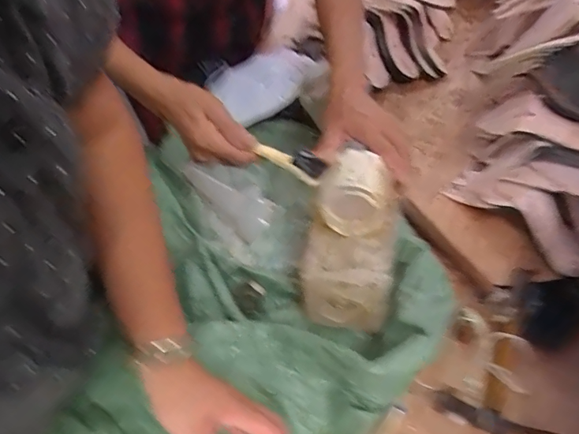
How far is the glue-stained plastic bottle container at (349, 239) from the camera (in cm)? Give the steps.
Edge pixels: (366, 150), (336, 327)
Actual size ≈ 21.3 cm
Apparent size = √((366 - 336)² + (327 - 150)²) = 180 px
Focal length ≈ 440 px
Distance from the camera = focal length · actual size / apparent size = 440 · 21.3 / 180 = 52.1 cm
